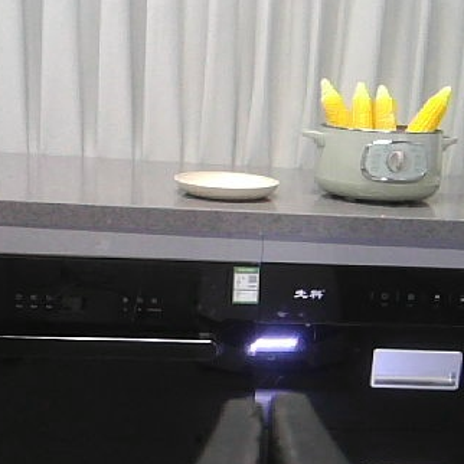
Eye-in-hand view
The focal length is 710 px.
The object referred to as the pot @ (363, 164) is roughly 22.7 cm long.
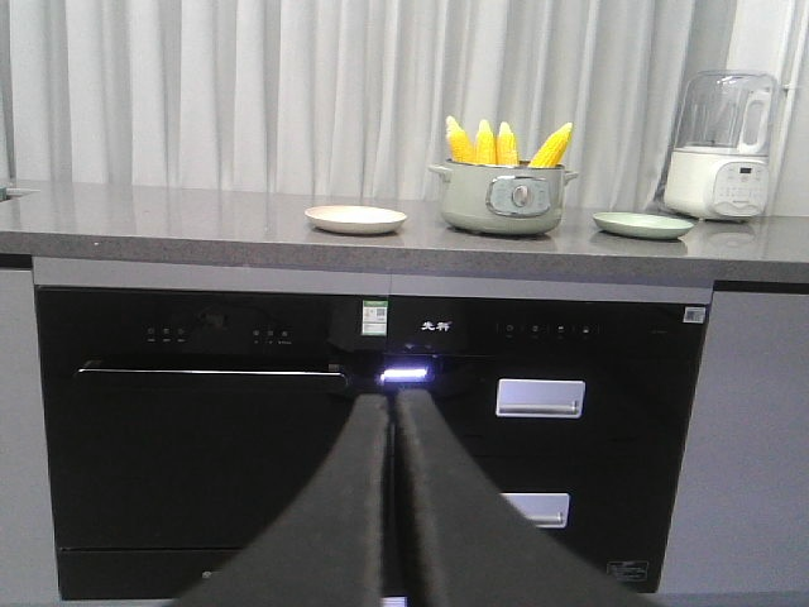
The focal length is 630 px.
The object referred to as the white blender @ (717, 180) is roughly 35.2 cm long.
